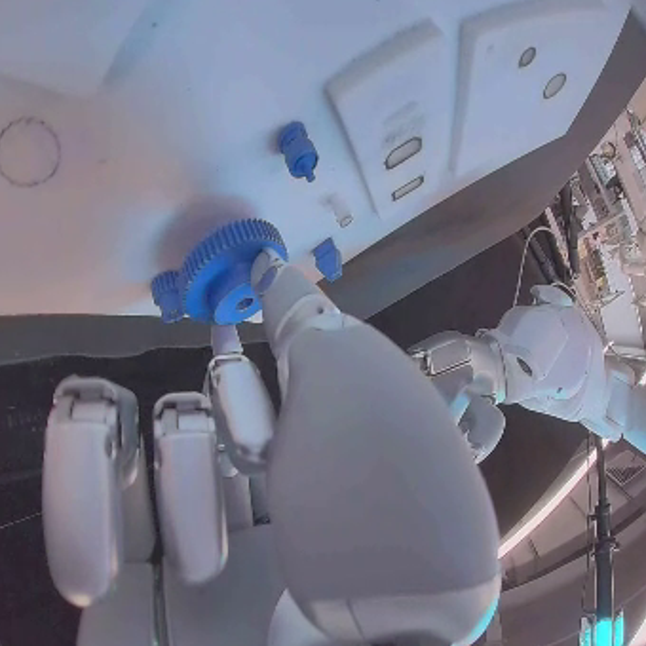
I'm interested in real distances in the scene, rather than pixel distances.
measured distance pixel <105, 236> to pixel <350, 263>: 9 inches
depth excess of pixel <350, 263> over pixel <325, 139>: 6 inches
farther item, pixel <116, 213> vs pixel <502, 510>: pixel <502, 510>
